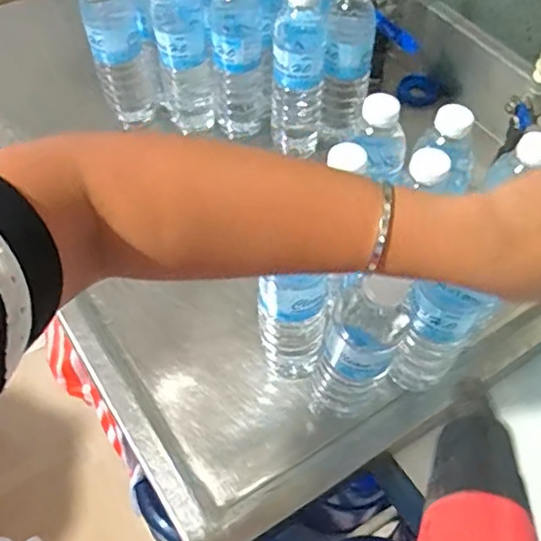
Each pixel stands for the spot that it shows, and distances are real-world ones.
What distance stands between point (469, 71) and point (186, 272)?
2.191 feet

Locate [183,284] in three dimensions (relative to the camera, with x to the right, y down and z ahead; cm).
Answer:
(-9.2, 1.6, 66.2)

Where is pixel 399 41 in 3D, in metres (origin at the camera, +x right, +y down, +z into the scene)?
(0.153, -0.271, 0.743)

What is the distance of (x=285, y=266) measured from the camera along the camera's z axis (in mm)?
331

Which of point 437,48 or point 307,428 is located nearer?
point 307,428

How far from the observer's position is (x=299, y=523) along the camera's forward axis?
1250 millimetres

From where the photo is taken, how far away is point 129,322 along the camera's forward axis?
63.6 cm

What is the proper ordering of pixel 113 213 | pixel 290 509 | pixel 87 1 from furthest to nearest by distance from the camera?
pixel 87 1 → pixel 290 509 → pixel 113 213

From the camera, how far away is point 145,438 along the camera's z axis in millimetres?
557

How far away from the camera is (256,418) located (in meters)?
0.589

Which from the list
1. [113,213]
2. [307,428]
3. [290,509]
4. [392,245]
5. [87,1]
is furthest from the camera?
[87,1]

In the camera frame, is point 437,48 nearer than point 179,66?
No

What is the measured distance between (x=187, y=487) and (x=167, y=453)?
38 mm

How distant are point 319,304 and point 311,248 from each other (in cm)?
19.8

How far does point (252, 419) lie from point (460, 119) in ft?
1.091

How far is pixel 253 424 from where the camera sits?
1.921 feet

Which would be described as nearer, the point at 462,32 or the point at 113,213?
the point at 113,213

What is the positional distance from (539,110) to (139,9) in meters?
0.469

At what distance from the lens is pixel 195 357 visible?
2.047 feet

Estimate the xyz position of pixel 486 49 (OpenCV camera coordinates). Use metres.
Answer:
(0.281, -0.286, 0.807)

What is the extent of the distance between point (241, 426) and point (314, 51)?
42.3cm

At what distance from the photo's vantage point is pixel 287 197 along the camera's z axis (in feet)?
1.033

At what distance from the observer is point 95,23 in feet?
2.389
